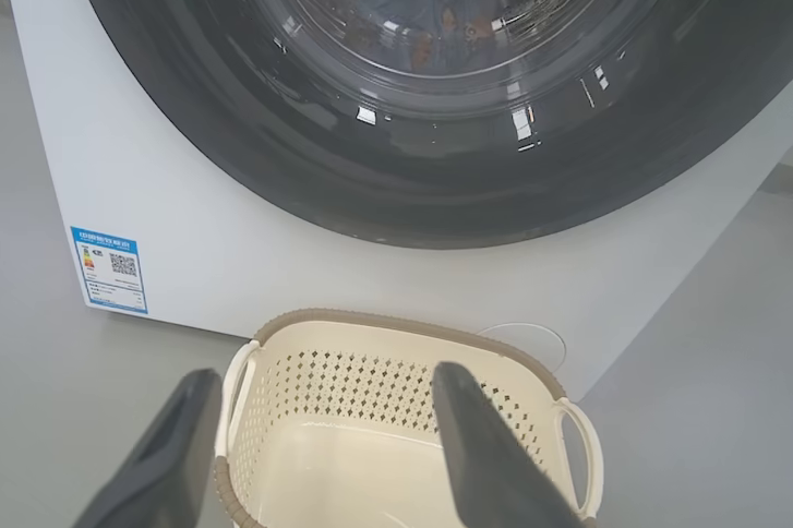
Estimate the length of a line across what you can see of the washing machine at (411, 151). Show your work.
True span ≈ 56.9 cm
Edges: (46, 151), (783, 151)
Apparent span = 783 - 46 = 737 px
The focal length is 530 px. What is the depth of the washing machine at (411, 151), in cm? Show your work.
Distance from the camera = focal length · true span / apparent span = 530 · 56.9 / 737 = 40.9 cm
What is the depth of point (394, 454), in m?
0.543
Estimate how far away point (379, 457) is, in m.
0.538
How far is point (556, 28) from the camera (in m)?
0.353
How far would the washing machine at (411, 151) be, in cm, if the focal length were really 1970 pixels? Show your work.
Distance from the camera = focal length · true span / apparent span = 1970 · 56.9 / 737 = 152.1 cm
